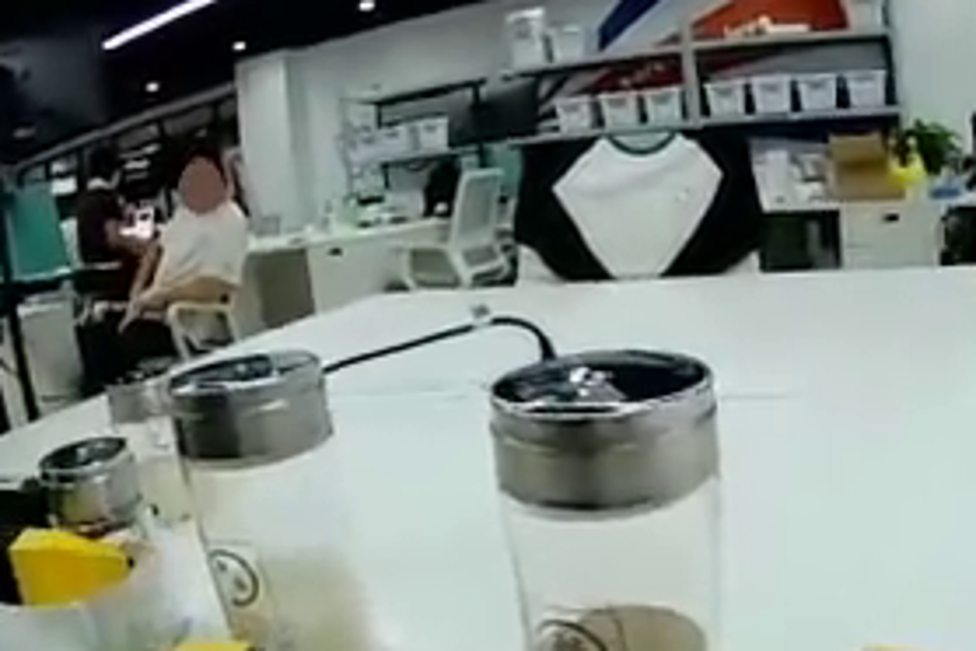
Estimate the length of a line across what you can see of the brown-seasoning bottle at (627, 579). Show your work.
Physical size ≈ 4.9 cm
Endpoints: (515, 579), (718, 579)
Size in the image = 718 - 515 = 203 px
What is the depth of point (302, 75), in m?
5.65
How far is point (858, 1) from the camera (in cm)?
431.4
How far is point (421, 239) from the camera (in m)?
3.85
